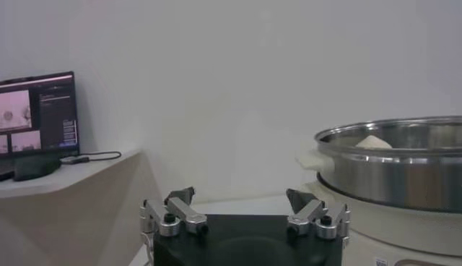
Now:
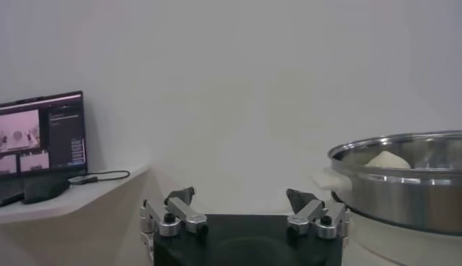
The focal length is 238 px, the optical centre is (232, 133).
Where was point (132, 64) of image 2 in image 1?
[124, 45]
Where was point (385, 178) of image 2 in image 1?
[367, 158]
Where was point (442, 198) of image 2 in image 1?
[417, 176]
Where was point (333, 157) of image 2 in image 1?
[320, 140]
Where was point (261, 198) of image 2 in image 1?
[252, 181]
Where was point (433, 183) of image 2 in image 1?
[411, 162]
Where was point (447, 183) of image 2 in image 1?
[424, 162]
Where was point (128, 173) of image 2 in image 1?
[119, 154]
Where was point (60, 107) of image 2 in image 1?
[51, 87]
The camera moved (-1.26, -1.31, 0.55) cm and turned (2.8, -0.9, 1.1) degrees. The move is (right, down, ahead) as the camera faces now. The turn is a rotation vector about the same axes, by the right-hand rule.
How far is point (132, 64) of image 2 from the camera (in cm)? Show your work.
In image 1: (124, 45)
Lens distortion: small
Corrected for the turn = (124, 45) rotated by (-2.8, 0.9, -1.1) degrees = (129, 61)
Disparity in x = 129 − 132 = -3 px, too small to triangulate
Estimated depth ≈ 75.0 cm
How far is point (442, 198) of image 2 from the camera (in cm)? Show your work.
In image 1: (417, 176)
Lens distortion: small
Corrected for the turn = (417, 176) rotated by (-2.8, 0.9, -1.1) degrees = (426, 185)
Disparity in x = 426 − 442 = -16 px
Pixels from centre = 426 − 232 = 194 px
Depth = (focal length × move right − pixels from centre × move ahead) / disparity = (238 × (-1.26) − 194 × 0.55) / (-16) = (-299.88 − 106.7) / (-16) = -406.58 / (-16) = 25.4 cm
